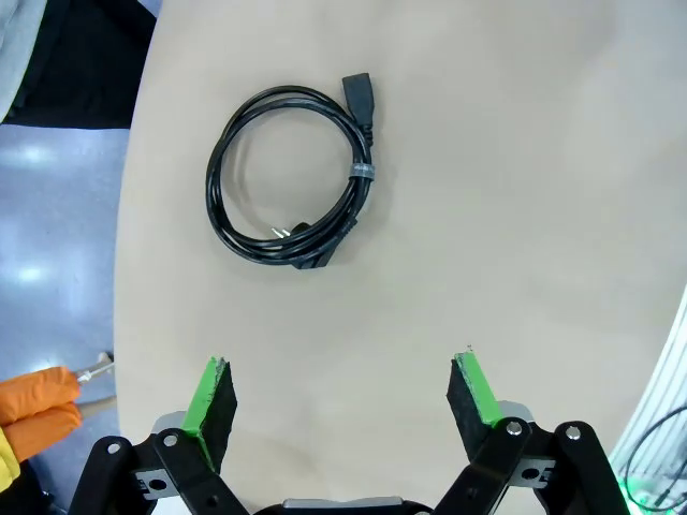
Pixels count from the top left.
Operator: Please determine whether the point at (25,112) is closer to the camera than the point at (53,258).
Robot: Yes
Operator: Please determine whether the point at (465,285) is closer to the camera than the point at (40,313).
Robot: Yes
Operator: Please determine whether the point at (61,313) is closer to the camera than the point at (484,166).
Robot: No
